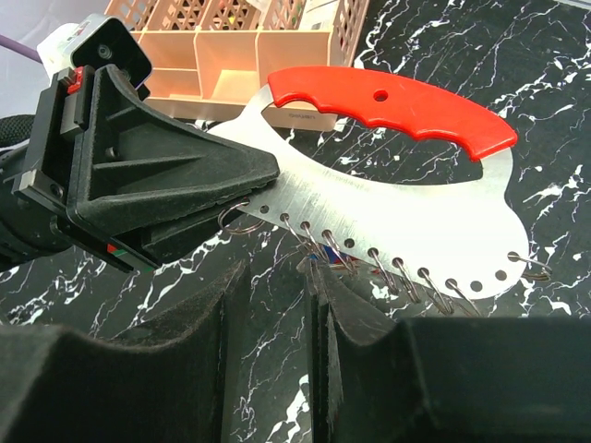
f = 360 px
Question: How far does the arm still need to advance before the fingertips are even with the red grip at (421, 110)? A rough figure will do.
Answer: 5 centimeters

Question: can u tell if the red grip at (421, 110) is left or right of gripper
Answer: right

